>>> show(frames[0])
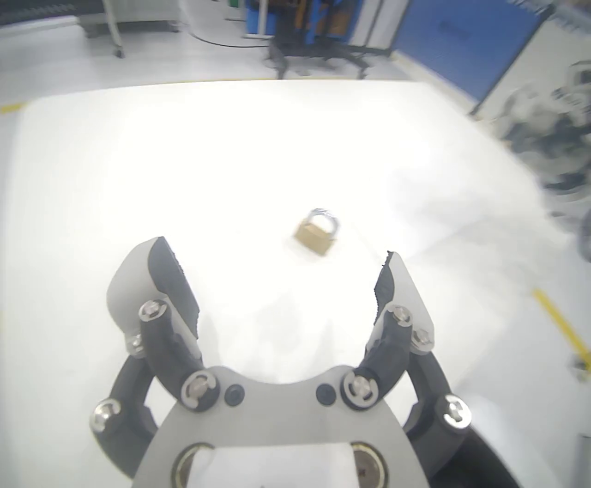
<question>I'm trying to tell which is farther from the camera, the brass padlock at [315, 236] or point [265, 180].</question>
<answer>point [265, 180]</answer>
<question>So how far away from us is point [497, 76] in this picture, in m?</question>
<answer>2.085</answer>
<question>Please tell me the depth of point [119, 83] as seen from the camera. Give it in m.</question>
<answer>1.522</answer>
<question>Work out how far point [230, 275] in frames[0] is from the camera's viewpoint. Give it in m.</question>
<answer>0.233</answer>
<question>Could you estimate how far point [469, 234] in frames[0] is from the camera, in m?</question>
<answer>0.339</answer>
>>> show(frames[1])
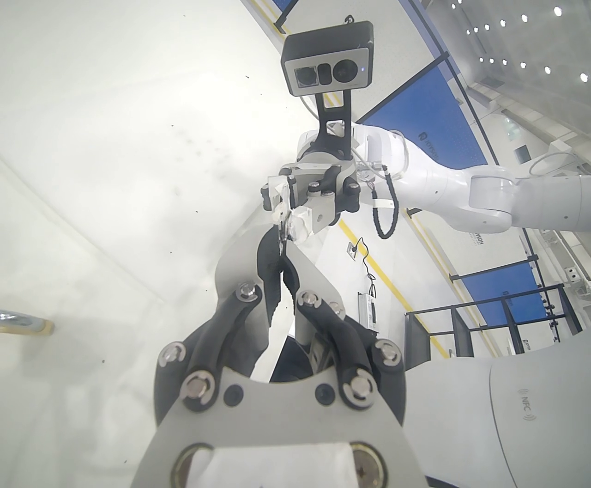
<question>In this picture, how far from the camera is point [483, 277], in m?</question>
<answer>3.534</answer>
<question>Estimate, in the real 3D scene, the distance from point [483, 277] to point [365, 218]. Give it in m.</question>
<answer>2.869</answer>
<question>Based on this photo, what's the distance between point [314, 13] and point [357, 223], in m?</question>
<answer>2.291</answer>
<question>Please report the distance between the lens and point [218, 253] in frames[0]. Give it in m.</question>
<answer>0.242</answer>
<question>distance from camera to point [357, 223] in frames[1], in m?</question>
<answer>2.135</answer>
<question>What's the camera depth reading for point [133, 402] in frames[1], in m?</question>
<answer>0.160</answer>
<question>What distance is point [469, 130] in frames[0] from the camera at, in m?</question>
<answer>0.559</answer>
